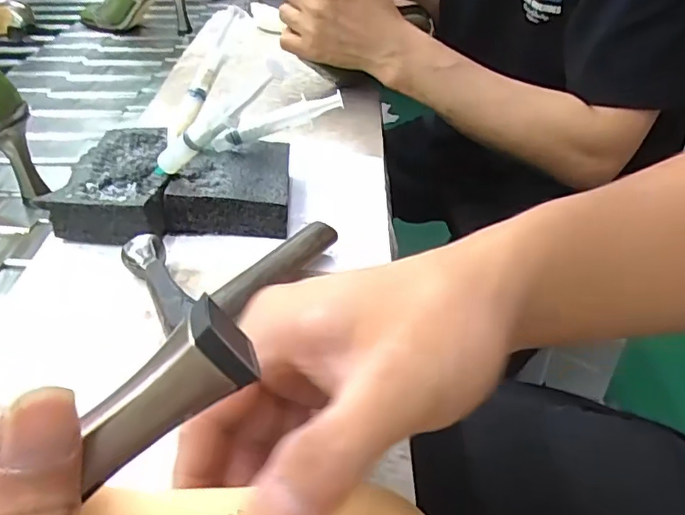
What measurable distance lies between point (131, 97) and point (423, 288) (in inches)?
26.94

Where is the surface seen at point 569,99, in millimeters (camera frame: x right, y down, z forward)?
(223, -154, 552)

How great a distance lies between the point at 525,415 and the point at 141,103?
24.11 inches

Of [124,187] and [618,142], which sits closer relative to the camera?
[124,187]

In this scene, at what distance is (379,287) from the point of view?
198 millimetres

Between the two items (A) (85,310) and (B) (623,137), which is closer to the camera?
(A) (85,310)

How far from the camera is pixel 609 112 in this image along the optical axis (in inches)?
21.38

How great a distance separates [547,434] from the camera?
40.1 centimetres

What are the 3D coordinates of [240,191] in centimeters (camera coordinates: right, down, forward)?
(-7.3, -4.7, 40.4)

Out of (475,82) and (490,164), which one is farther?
(490,164)

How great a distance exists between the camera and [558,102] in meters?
0.552

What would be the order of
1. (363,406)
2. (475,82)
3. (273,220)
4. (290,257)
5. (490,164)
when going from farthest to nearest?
(490,164) → (475,82) → (273,220) → (290,257) → (363,406)

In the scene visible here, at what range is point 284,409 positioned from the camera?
0.749 feet

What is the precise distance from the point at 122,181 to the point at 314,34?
251 millimetres

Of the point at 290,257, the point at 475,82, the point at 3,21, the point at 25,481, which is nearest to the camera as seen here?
the point at 25,481

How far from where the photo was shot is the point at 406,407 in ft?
0.569

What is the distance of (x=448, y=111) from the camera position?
1.864ft

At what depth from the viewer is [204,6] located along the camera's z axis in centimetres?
115.5

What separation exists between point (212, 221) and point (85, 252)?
3.68 inches

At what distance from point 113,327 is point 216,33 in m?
0.597

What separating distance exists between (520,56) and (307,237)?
0.585 metres

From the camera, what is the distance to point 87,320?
37.5cm

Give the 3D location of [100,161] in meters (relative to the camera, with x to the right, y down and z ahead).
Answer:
(-0.189, -0.074, 0.439)
